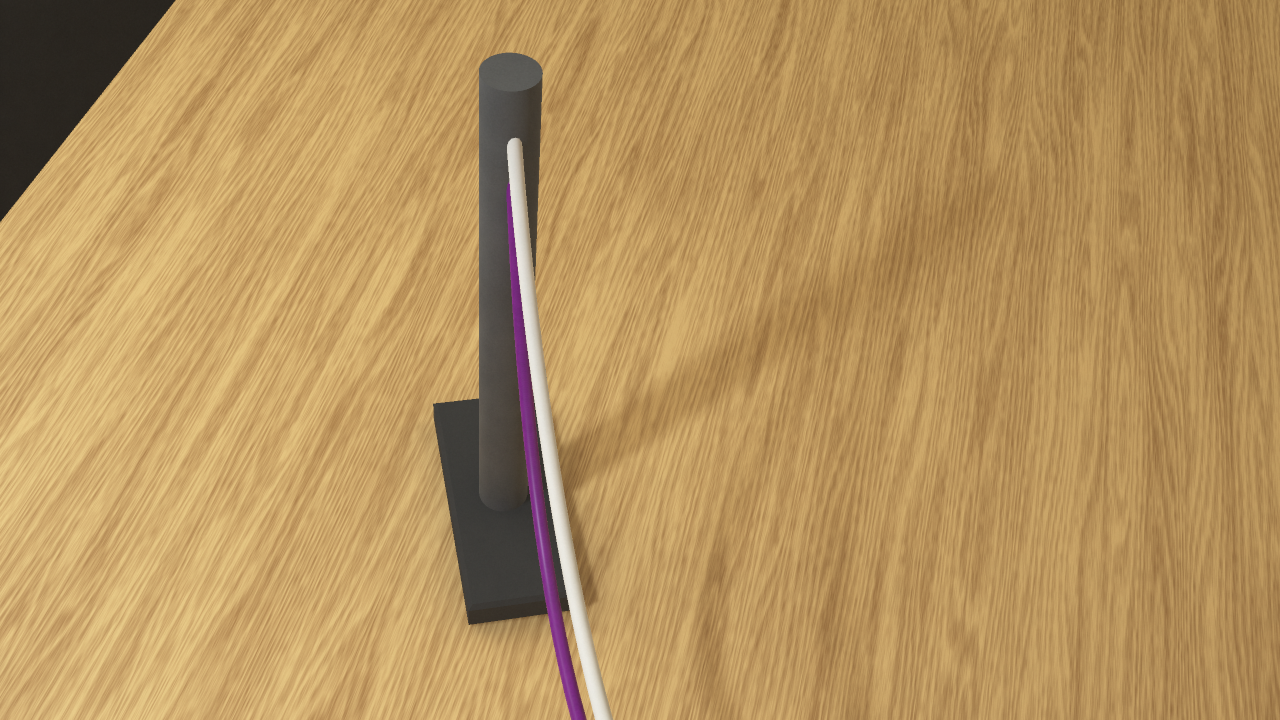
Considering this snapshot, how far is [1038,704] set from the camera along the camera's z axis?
68.5 centimetres

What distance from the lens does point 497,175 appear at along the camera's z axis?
1.863 ft

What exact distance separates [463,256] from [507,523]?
19.6 cm

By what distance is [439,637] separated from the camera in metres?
0.685

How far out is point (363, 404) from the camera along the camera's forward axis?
0.774m

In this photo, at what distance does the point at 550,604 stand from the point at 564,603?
106 mm

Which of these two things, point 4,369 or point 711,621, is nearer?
point 711,621

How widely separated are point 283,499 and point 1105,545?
0.396m

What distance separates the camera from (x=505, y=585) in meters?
0.689

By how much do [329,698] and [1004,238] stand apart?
47.0 cm

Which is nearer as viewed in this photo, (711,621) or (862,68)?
(711,621)

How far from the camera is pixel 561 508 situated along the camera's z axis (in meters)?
0.544

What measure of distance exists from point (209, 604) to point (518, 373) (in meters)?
0.199

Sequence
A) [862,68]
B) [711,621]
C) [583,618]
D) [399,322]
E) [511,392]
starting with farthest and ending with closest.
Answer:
[862,68] → [399,322] → [711,621] → [511,392] → [583,618]

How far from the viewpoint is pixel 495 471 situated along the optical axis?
69.5 centimetres

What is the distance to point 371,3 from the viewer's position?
1006mm

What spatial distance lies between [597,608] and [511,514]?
59 mm

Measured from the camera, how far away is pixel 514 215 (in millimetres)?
561

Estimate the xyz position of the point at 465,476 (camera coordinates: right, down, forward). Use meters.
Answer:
(-0.082, 0.055, 0.729)

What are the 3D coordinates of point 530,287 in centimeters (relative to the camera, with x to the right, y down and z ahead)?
(-4.0, -2.6, 56.2)

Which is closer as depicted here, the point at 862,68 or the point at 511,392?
the point at 511,392

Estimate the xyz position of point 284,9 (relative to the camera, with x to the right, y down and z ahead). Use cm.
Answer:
(-22.9, -22.6, 99.4)

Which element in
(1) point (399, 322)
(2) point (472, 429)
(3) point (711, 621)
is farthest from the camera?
(1) point (399, 322)
